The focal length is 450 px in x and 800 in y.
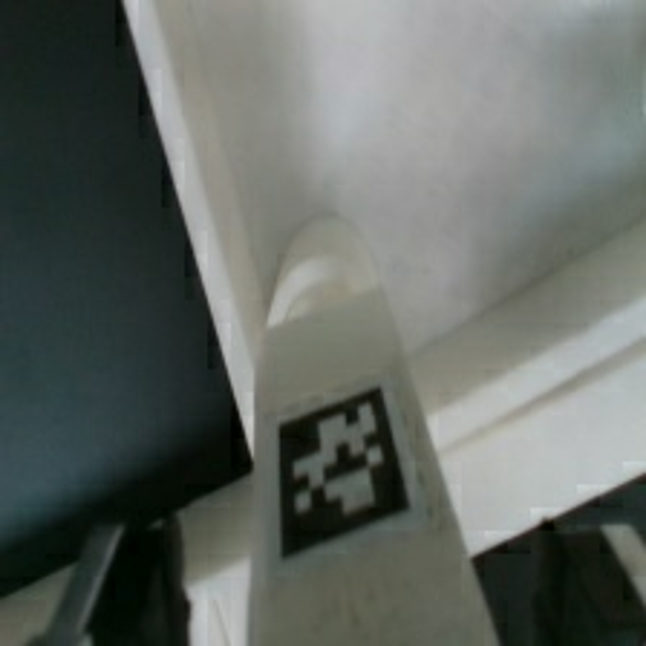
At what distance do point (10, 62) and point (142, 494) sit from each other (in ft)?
0.292

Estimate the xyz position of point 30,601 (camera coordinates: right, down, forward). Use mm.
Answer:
(-109, 58, 167)

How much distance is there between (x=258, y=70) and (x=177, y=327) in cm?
5.5

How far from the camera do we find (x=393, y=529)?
67 millimetres

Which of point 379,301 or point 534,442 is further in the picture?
point 534,442

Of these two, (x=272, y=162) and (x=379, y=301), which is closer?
(x=379, y=301)

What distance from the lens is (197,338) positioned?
0.153 meters

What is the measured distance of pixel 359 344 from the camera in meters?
0.094

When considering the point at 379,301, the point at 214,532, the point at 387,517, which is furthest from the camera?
the point at 214,532

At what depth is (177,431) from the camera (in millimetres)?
160

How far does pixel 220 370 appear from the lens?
0.155 metres

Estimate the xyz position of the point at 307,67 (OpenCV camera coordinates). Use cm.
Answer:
(-0.6, -4.1, 13.2)

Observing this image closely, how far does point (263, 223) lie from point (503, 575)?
11.2cm

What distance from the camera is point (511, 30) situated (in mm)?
129

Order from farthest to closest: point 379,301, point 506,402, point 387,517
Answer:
point 506,402, point 379,301, point 387,517

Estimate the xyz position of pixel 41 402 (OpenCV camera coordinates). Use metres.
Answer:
(-0.099, 0.016, 0.159)

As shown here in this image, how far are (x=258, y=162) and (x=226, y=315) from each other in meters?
0.033

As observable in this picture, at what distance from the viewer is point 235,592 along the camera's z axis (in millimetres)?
137

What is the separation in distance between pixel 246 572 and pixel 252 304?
4.5 centimetres

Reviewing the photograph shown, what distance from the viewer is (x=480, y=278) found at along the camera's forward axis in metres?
0.143

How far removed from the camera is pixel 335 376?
8.9cm

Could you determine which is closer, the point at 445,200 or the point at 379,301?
the point at 379,301
